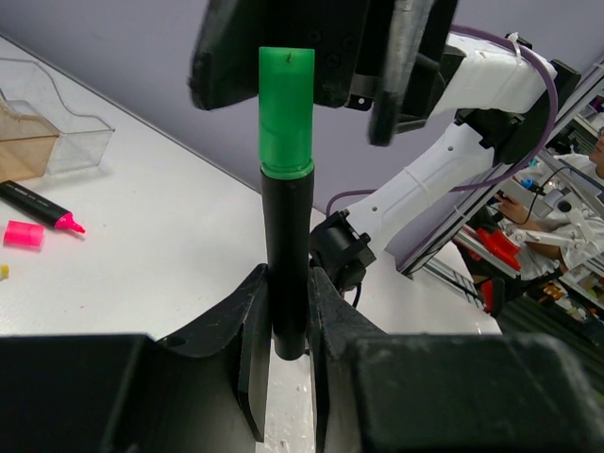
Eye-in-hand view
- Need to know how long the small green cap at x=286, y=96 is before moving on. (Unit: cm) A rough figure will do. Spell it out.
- Three centimetres
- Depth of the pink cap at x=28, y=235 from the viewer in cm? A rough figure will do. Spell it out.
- Thirty-seven centimetres
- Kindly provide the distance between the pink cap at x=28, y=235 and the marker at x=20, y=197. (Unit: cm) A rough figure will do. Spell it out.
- Six centimetres
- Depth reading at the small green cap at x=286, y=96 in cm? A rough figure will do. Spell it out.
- Ten centimetres
